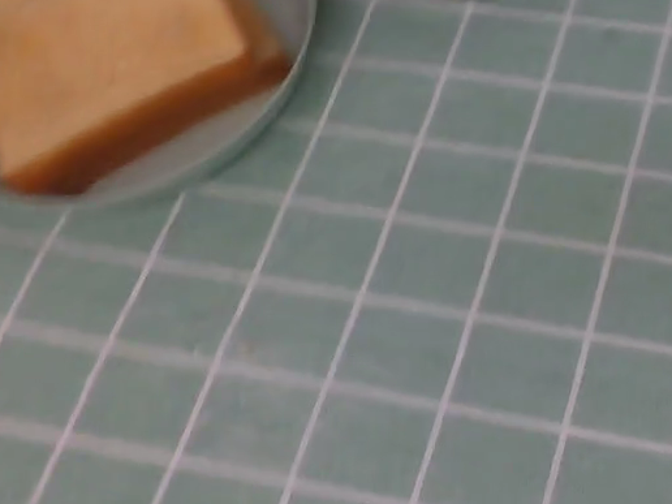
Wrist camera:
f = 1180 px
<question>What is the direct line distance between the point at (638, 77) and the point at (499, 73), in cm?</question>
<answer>Roughly 6.4 cm</answer>
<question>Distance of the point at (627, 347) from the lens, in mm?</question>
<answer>Roughly 446 mm</answer>
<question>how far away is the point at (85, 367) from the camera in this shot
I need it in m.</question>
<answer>Roughly 0.510 m</answer>
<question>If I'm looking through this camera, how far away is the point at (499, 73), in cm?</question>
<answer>Roughly 53.4 cm</answer>
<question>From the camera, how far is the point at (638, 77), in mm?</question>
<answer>Roughly 511 mm</answer>
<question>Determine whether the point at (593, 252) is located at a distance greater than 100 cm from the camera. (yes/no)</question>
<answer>No</answer>
